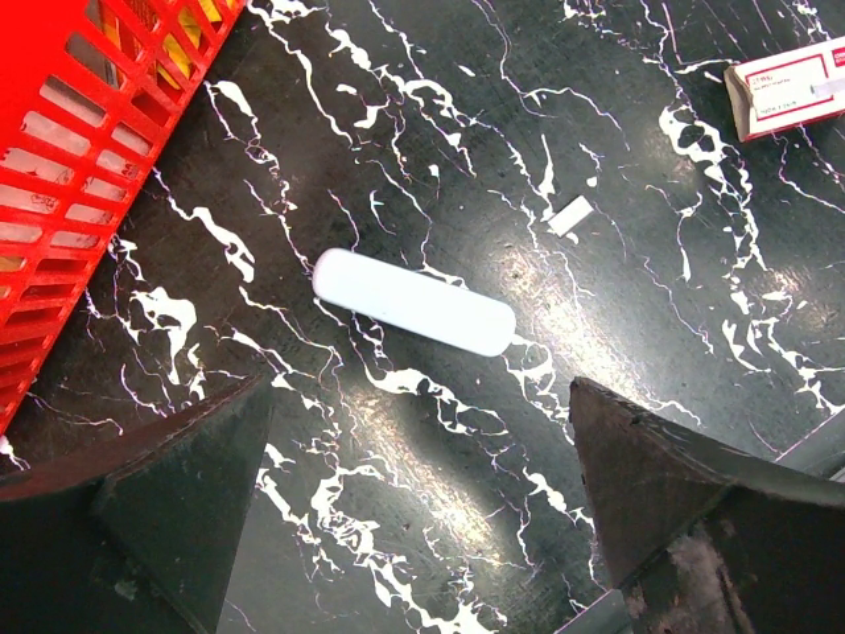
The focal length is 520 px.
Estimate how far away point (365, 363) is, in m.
0.299
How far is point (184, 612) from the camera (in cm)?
9.7
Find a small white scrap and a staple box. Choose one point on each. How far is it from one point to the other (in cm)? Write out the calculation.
Small white scrap: at (569, 215), depth ≈ 29.5 cm
Staple box: at (791, 85), depth ≈ 28.1 cm
Difference in the image plane ≈ 13.8 cm
Depth difference = 29.5 - 28.1 = 1.4 cm
Straight-line distance = sqrt(difference in the image plane^2 + depth difference^2) = sqrt(13.8^2 + 1.4^2) = 13.9 cm
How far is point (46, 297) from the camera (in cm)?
25.5
